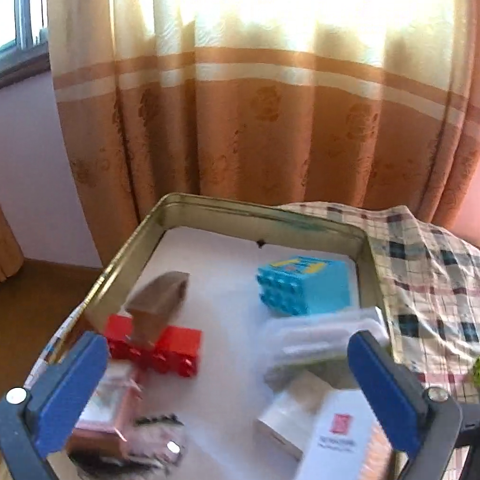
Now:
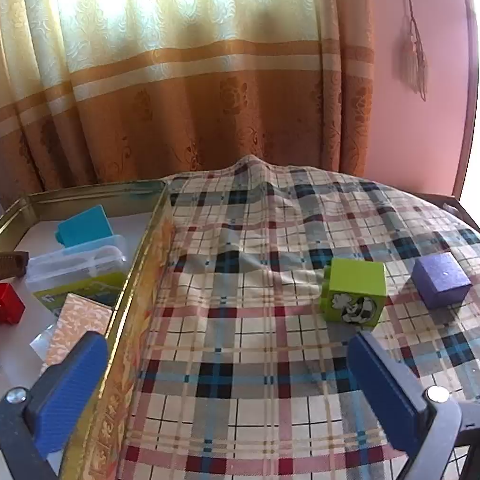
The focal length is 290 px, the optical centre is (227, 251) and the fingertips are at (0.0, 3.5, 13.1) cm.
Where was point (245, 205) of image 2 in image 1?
[405, 262]
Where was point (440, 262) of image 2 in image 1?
out of view
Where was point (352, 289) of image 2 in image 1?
out of view
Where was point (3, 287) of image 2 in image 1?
[194, 335]
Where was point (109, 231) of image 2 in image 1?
[349, 297]
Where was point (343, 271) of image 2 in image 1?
out of view
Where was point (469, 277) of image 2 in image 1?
out of view
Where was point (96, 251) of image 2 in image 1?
[356, 325]
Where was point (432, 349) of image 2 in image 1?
out of view
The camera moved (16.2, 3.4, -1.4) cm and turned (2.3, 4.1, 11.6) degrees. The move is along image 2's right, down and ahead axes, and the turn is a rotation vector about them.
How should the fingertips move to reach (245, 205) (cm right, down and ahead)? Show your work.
Match in image 1: (405, 262)
Lens distortion: too large to triangulate
Depth by eye ≈ 31.3 cm
Right of the camera ≈ 2.1 cm
Down from the camera ≈ -4.9 cm
From the fingertips = (right, down, depth) − fingertips = (2.1, -4.9, 31.3) − (0.0, 3.5, 13.1) = (2.1, -8.4, 18.2) cm
Would the fingertips close on that exact spot? no
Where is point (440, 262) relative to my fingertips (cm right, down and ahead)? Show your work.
Match in image 1: out of view, so can't triangulate
Depth by eye ≈ 18.3 cm
Right of the camera ≈ 16.8 cm
Down from the camera ≈ 0.9 cm
From the fingertips = (right, down, depth) − fingertips = (16.8, 0.9, 18.3) − (0.0, 3.5, 13.1) = (16.8, -2.6, 5.2) cm
Would the fingertips close on that exact spot? no
